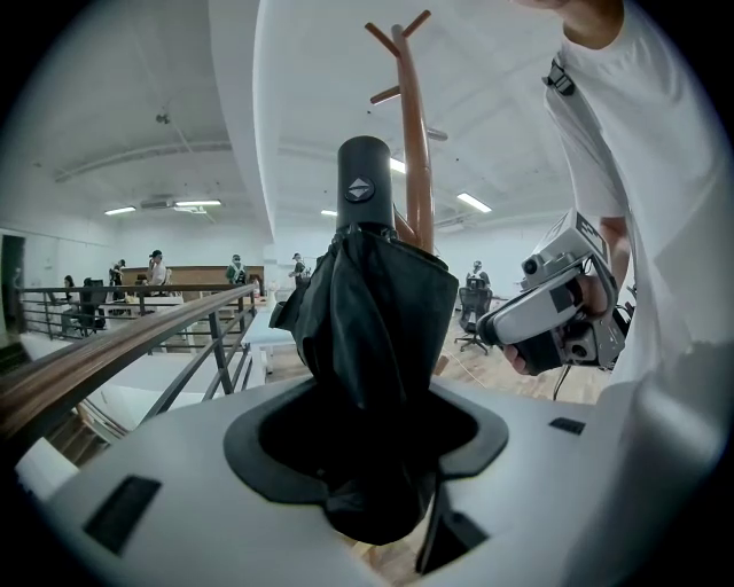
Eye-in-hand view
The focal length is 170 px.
From the lens, the railing at x=216, y=326 is about 0.77 m away.
Of the spot at x=247, y=174 and the black folded umbrella at x=369, y=345, the one farther from the camera is the spot at x=247, y=174.
Relative to the spot at x=491, y=339, the spot at x=248, y=174 is further back by 1.50 m.
Comparing the spot at x=458, y=153 with the spot at x=208, y=272, the nearer to the camera is the spot at x=458, y=153.
